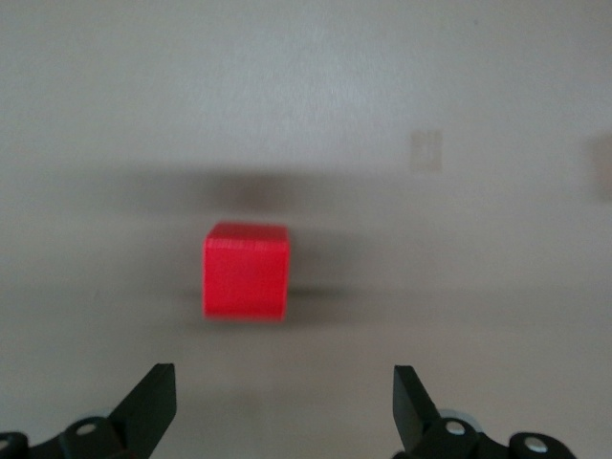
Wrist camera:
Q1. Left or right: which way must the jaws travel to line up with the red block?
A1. Left.

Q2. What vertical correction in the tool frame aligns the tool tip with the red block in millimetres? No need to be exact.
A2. Up: 38 millimetres.

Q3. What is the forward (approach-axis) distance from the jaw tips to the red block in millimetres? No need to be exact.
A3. 46 millimetres.

